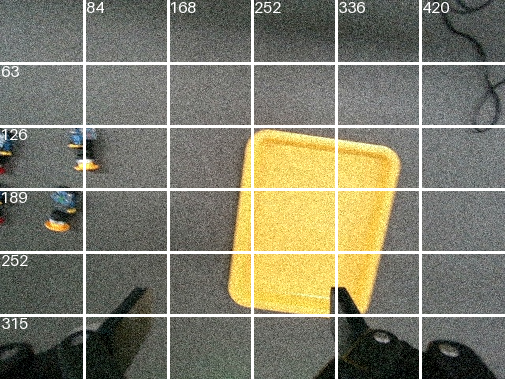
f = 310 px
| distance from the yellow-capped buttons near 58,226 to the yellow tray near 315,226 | 18.9 inches |
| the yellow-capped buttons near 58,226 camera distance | 22.2 inches |
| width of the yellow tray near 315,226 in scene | 10.7 inches |
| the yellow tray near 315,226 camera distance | 22.7 inches |
